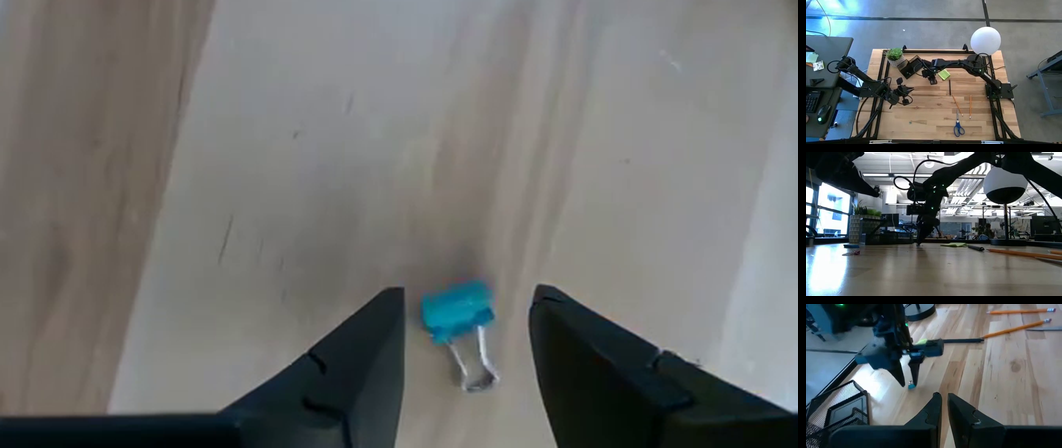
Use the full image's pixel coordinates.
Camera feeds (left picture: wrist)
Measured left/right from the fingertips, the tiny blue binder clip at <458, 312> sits 0.4 cm left.
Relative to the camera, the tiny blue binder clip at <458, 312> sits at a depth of 11.0 cm.
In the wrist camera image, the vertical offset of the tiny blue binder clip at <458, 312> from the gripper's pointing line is 0.1 cm down.
